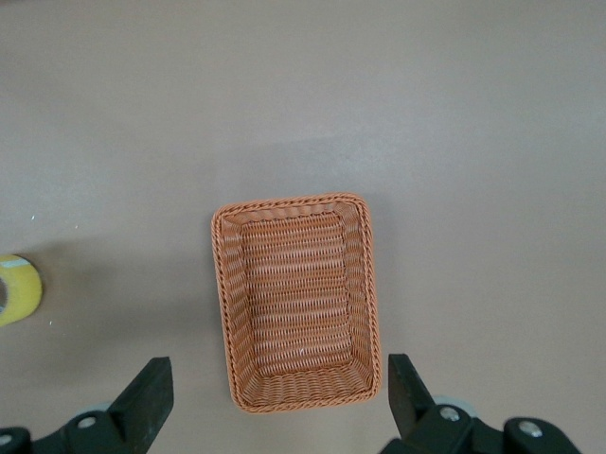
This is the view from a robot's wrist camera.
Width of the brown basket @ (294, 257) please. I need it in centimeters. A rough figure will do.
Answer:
24
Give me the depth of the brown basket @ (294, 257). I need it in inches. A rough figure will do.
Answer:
24
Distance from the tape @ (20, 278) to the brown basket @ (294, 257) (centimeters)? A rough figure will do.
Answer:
43
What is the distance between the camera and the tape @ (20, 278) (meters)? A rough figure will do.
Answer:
0.57
